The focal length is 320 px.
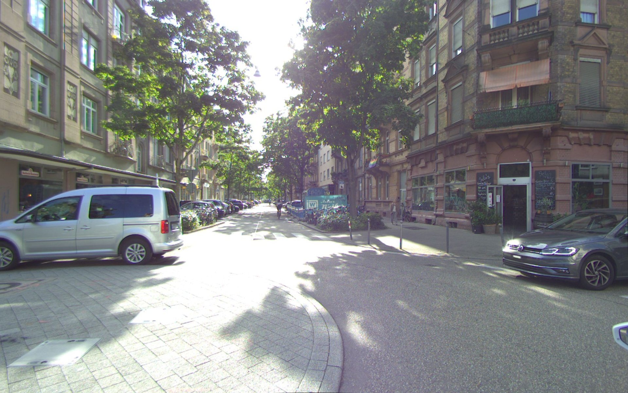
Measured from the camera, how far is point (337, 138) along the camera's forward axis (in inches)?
720

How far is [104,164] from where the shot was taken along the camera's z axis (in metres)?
17.3

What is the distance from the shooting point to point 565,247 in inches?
229

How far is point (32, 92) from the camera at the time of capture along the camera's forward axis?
14.3 meters

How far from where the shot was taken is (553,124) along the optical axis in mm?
13341

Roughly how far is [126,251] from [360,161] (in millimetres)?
29042

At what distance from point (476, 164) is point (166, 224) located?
1379cm

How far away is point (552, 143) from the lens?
13.7 m

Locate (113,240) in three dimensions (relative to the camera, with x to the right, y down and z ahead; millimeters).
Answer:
(-4599, 915, 7289)

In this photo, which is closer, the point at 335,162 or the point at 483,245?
the point at 483,245

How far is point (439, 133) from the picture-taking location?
18577 mm

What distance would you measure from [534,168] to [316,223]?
36.5 feet

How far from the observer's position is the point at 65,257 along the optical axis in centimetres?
805

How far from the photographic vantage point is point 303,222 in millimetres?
22239

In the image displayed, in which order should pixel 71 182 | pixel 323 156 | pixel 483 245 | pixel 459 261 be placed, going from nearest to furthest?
pixel 459 261 < pixel 483 245 < pixel 71 182 < pixel 323 156

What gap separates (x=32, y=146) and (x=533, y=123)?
835 inches

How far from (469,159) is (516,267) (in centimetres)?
1024

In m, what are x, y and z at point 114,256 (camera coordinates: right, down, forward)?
(-5.17, 1.42, 8.25)

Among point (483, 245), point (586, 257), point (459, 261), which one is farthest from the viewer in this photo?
point (483, 245)

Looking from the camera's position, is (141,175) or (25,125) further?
(141,175)

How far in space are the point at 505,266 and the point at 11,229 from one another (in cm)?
1069

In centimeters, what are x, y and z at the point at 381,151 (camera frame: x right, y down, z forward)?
(535, -374, 2646)
